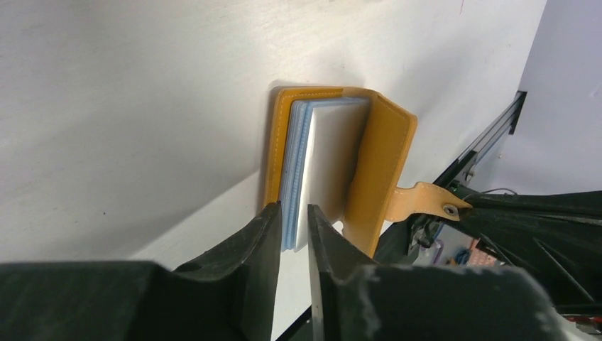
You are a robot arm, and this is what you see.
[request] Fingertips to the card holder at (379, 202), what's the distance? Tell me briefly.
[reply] Approximately 5.6 cm.
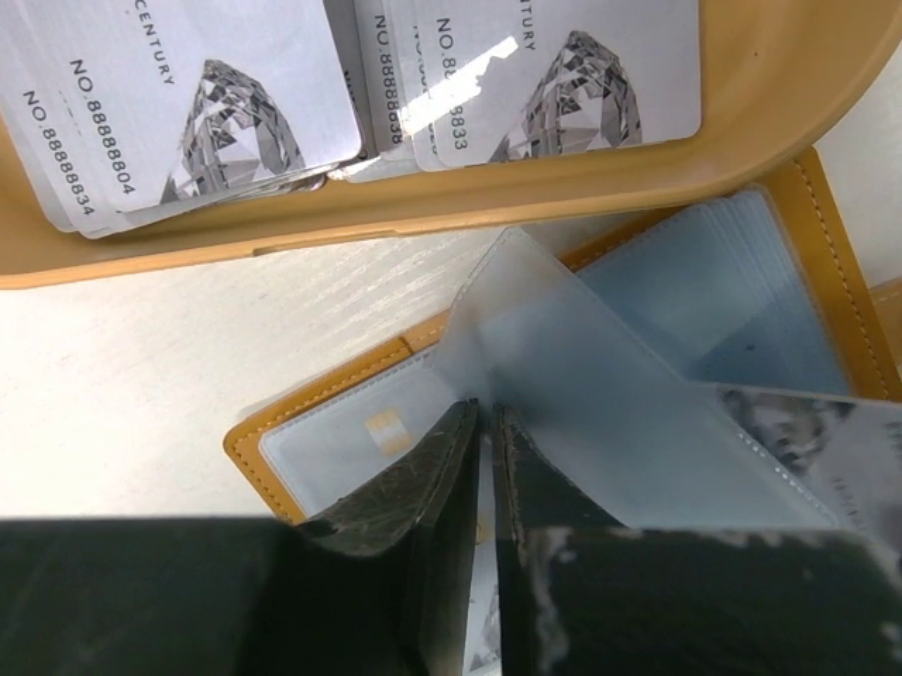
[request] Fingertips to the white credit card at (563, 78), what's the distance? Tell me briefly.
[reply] Approximately 7.7 cm.
